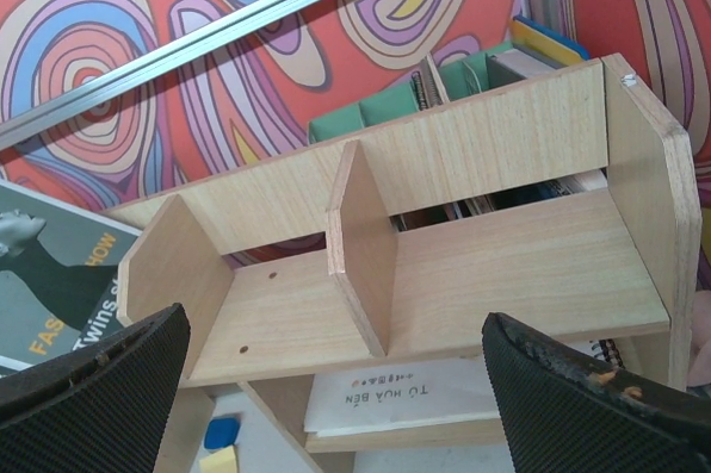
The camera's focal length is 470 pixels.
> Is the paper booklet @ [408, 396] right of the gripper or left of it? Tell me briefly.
The paper booklet @ [408, 396]? right.
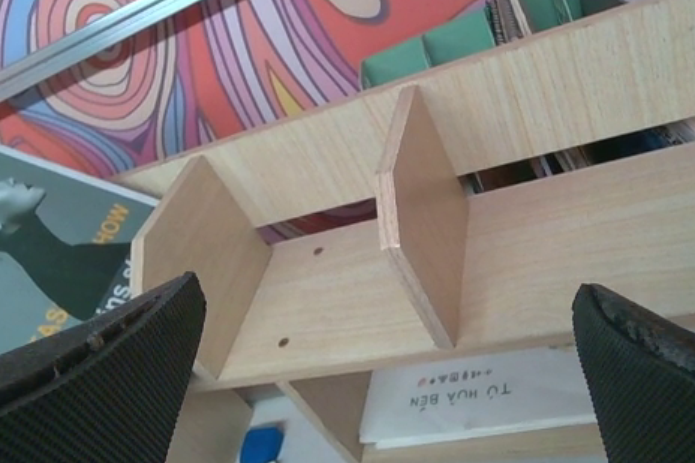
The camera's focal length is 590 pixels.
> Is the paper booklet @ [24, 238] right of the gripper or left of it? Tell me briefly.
The paper booklet @ [24, 238]? left.
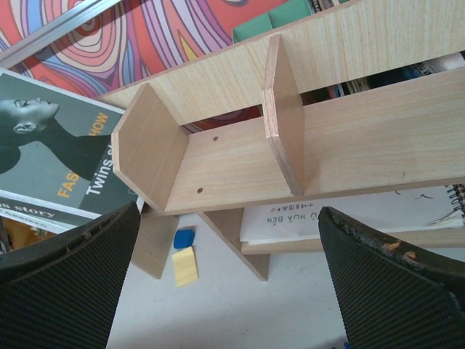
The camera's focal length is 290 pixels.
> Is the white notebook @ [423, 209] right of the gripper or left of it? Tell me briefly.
The white notebook @ [423, 209]? right.
